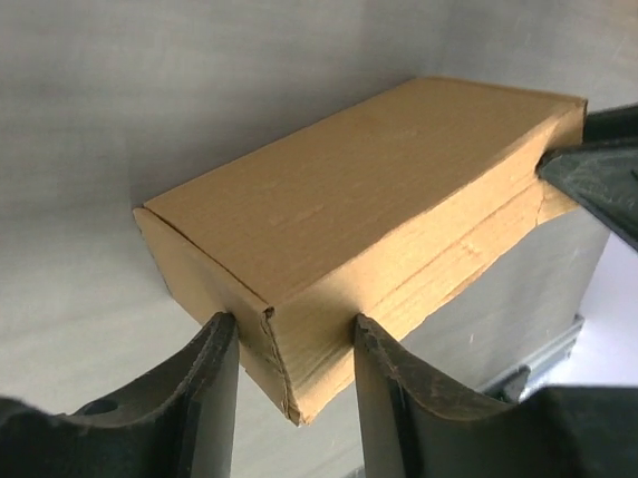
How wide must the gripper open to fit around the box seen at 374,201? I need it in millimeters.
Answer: About 103 mm.
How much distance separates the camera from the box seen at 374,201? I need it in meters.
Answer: Approximately 0.156 m.
